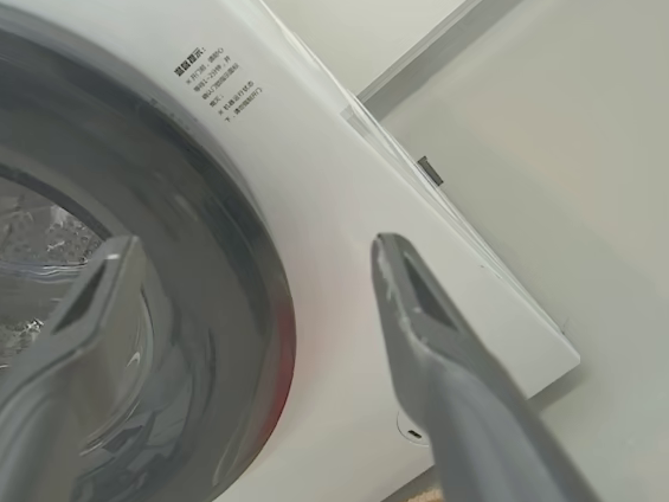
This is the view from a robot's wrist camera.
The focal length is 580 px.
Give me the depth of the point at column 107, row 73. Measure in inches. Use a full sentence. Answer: The scene depth at the point at column 107, row 73 is 12 inches.
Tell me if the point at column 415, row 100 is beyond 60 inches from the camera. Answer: no
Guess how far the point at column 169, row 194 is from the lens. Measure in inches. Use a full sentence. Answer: From where the picture was taken, the point at column 169, row 194 is about 14 inches away.
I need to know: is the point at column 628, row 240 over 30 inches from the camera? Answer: no
